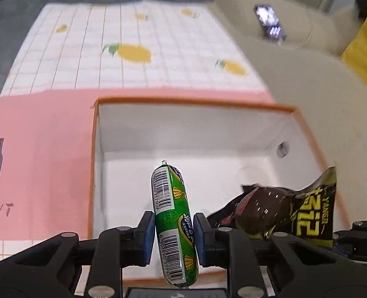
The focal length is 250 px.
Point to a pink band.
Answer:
(39,152)

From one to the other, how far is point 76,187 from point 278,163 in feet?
1.064

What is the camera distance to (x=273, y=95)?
58.2 centimetres

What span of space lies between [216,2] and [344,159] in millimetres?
806

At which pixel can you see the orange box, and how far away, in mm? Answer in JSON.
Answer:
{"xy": [196, 101], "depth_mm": 325}

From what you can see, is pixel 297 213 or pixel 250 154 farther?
pixel 250 154

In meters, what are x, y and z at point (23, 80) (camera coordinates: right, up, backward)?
(-0.332, 0.147, -0.442)

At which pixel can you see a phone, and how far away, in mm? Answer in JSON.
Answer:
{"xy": [270, 22], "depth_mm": 796}

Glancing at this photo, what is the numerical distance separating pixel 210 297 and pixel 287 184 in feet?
1.221

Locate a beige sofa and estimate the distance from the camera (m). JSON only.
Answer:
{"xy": [329, 94], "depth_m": 0.645}

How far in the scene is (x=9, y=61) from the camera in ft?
3.464

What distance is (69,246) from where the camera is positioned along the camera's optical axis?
80mm

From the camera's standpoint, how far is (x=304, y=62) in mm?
739

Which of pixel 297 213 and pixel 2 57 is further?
pixel 2 57

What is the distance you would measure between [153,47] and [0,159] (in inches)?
16.97

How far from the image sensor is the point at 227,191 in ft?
1.249

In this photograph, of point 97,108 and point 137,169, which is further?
point 137,169

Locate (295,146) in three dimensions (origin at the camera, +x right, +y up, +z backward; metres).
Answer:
(0.175, 0.006, -0.369)

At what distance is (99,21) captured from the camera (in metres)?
0.634

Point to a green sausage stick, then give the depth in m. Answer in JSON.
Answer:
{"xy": [172, 220], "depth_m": 0.133}

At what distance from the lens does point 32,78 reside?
1.473 ft

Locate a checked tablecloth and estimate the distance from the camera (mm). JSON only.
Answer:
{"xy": [124, 43], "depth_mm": 578}

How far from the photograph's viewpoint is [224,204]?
0.367 metres
